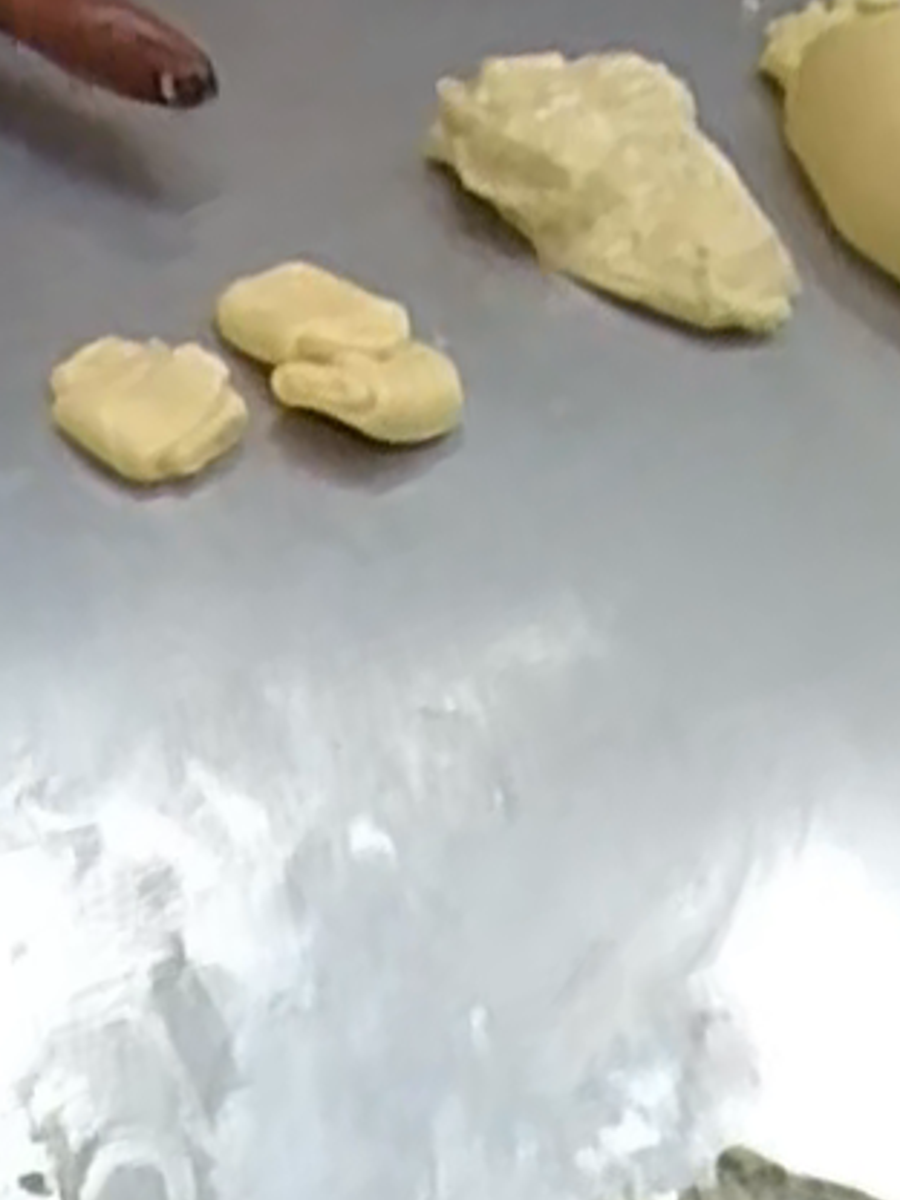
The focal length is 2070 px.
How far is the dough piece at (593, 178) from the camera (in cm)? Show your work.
Endpoints: (484, 60), (782, 327)
Physical size ≈ 11.5 cm
Apparent size = √((782 − 484)² + (327 − 60)²) = 400 px
Depth = focal length × physical size ÷ apparent size = 2070 × 11.5 ÷ 400 = 59.5 cm
